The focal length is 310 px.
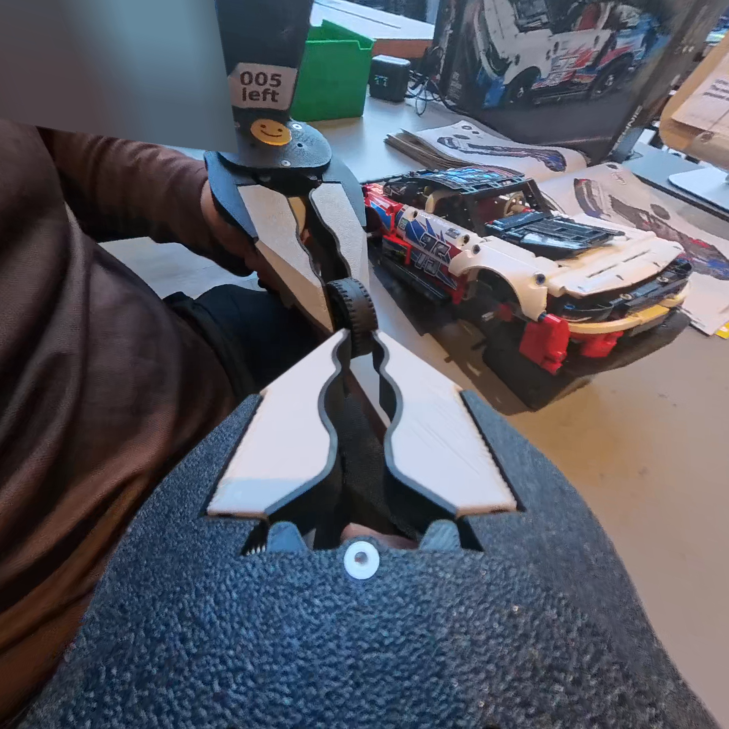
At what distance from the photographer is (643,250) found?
186 millimetres

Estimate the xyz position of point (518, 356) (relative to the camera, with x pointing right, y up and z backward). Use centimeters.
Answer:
(10.8, 0.5, -21.4)

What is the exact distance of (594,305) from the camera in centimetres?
16.2

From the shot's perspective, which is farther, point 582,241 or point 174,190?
point 174,190

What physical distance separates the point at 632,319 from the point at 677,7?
464mm

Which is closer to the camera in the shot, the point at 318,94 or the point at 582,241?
the point at 582,241

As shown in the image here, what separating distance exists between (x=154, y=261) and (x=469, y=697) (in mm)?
1676

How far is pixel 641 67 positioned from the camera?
38.2 centimetres

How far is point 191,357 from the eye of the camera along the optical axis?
26.2 cm

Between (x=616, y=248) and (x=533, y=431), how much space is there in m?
0.127

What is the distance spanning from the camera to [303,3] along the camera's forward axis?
0.147 m

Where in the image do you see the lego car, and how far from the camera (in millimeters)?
[524, 268], 175 millimeters

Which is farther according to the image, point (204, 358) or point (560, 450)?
point (204, 358)

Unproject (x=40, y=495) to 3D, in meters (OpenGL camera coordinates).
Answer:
(-0.160, -0.065, -0.151)

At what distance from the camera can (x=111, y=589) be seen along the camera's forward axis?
51 millimetres

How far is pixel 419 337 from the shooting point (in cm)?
26.3

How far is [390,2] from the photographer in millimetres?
2552

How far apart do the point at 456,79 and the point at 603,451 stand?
0.759 m
